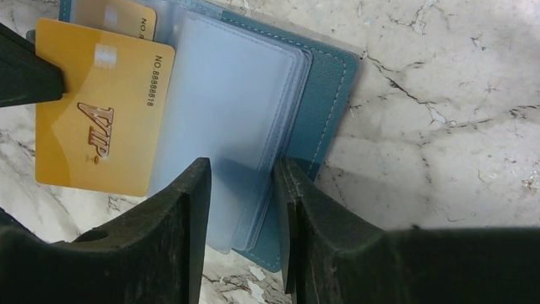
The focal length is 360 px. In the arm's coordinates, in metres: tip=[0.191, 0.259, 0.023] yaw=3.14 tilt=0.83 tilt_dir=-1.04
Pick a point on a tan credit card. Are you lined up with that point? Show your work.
Tan credit card: at (99, 126)
Going straight down, the gripper lands at: (245, 164)
Gap right in the picture ≈ -0.067 m
Gap up in the picture ≈ 0.014 m
Picture right, in the arm's axes = (cos(yaw), sin(yaw)) = (cos(3.14), sin(3.14)) = (-1.000, 0.002)
Picture up, in the arm's axes = (-sin(yaw), cos(yaw)) = (-0.002, -1.000)
Move = gap right × picture right + gap up × picture up = -0.067 × (-1.000, 0.002) + 0.014 × (-0.002, -1.000) = (0.067, -0.014) m
Goal = tip + move = (0.191, 0.259) + (0.067, -0.014) = (0.258, 0.245) m
Distance to move = √(0.067² + (-0.014)²) = 0.068 m
Lined up (within 0.02 m)? 0.068 ≥ 0.02, so no
